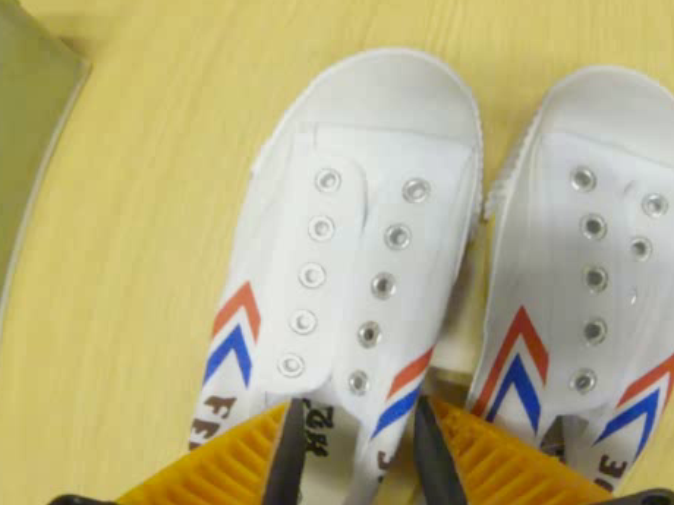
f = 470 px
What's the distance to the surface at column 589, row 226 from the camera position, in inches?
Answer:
5.4
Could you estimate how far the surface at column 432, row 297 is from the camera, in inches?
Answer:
5.8
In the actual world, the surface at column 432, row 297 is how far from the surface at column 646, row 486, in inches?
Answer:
6.4
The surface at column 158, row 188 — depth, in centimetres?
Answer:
22.7
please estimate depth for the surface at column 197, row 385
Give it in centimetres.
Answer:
20.9
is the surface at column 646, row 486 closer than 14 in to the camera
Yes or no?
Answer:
yes
